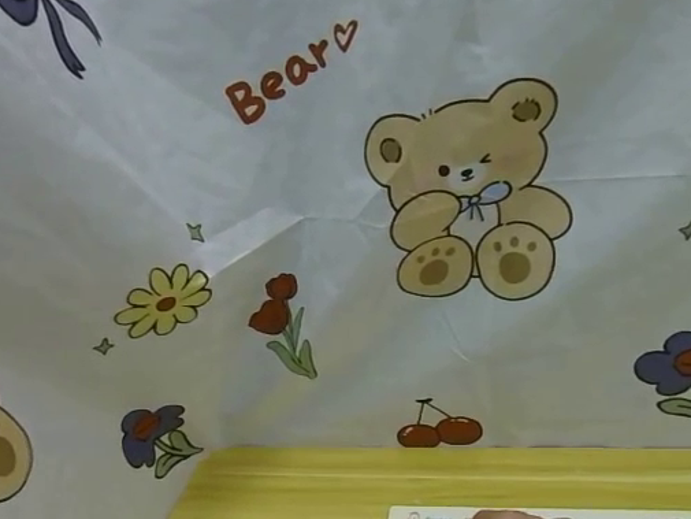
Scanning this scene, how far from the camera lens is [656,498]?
610 millimetres

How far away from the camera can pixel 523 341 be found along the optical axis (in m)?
0.644

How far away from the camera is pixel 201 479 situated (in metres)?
0.737

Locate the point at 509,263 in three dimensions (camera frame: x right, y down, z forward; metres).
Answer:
(0.155, 0.006, 0.618)

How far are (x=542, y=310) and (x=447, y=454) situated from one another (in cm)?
22.7

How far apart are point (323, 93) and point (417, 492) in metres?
0.456

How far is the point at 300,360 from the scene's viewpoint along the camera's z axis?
2.274ft

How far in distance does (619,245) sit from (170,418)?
491 millimetres

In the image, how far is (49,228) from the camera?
0.452m

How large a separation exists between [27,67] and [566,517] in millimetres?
612

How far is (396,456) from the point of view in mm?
731

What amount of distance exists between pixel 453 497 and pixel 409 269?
27.1 centimetres

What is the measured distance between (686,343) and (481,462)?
0.251 meters

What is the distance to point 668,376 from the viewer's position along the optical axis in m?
0.637

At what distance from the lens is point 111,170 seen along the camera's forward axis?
0.468m

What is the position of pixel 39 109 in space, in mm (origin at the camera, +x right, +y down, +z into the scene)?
(-191, -102, 414)

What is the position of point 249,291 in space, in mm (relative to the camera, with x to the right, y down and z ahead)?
(-102, 39, 683)

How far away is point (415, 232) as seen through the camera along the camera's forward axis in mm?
601
